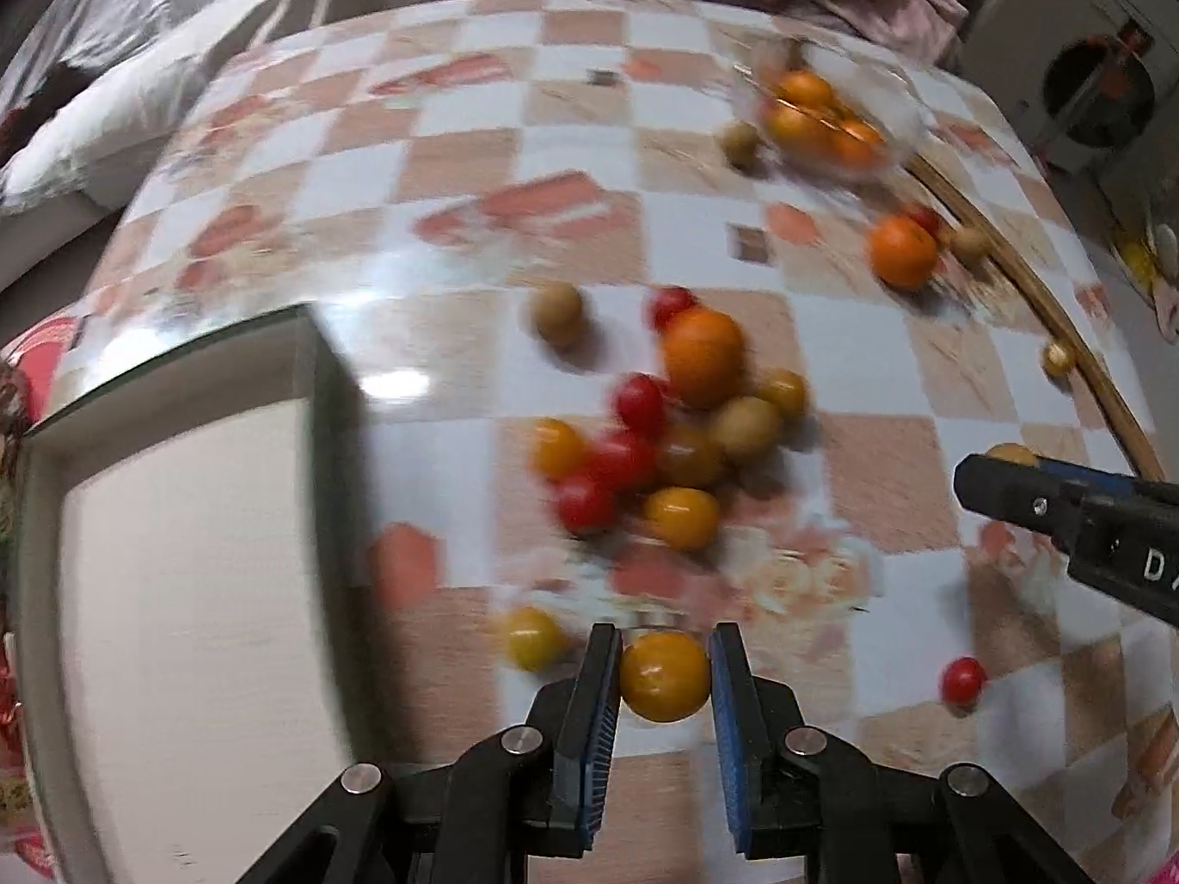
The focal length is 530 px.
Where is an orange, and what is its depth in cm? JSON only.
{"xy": [702, 344], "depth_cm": 18.1}
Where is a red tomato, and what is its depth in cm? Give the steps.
Location: (640, 402)
Edge pixels: (639, 373), (639, 432)
Span in the image = 432 - 373 = 59 px
Actual span ≈ 2.2 cm
Distance = focal length * actual span / span in the image = 530 * 2.2 / 59 = 19.8 cm
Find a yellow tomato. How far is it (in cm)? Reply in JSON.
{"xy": [663, 670], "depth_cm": 10.9}
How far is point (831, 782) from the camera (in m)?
0.07
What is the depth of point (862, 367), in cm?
23.2
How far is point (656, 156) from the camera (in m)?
0.25
